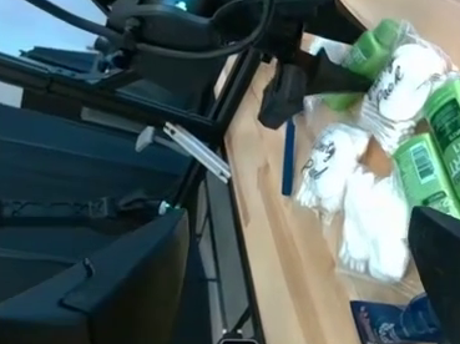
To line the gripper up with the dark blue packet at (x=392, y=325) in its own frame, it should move 7 centimeters right and 13 centimeters down.
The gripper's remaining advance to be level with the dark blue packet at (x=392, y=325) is 11 centimeters.
